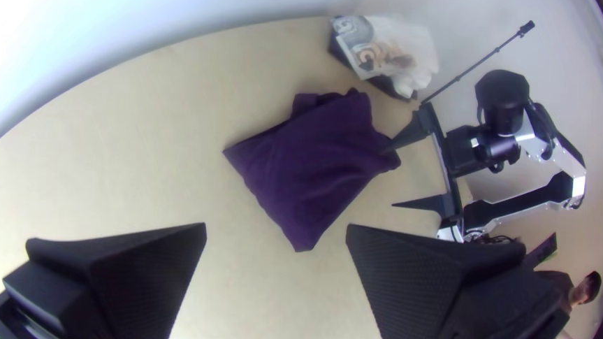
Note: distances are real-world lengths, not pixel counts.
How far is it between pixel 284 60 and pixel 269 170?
274mm

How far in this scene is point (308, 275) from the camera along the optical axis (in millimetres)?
339

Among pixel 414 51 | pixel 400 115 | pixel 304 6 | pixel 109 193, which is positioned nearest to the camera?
pixel 109 193

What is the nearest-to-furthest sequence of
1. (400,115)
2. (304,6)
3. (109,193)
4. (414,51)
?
(109,193) → (414,51) → (400,115) → (304,6)

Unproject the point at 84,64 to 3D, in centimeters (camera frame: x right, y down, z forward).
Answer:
(-44.3, -22.4, 31.1)

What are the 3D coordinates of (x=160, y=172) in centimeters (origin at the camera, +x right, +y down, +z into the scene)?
(-19.1, 0.5, 28.7)

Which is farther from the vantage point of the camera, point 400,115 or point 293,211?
point 400,115

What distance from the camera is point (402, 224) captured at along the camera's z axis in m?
0.469

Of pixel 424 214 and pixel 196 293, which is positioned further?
pixel 424 214

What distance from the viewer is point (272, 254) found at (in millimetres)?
326

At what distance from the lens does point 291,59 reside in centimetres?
47.9

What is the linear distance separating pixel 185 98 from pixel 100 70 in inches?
10.90

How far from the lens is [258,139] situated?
34.9 cm

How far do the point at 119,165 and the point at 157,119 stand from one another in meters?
0.091

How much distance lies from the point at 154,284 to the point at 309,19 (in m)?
0.690

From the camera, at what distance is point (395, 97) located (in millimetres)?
614

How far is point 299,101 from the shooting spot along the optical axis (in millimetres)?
398

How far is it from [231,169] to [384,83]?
47.8 cm

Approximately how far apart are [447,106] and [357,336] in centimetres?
129.1

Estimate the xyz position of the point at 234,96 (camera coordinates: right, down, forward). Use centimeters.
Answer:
(-11.2, -12.5, 38.3)

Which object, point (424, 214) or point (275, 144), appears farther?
point (424, 214)

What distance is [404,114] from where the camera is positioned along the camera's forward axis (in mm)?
611

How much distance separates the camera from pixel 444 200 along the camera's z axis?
0.284m
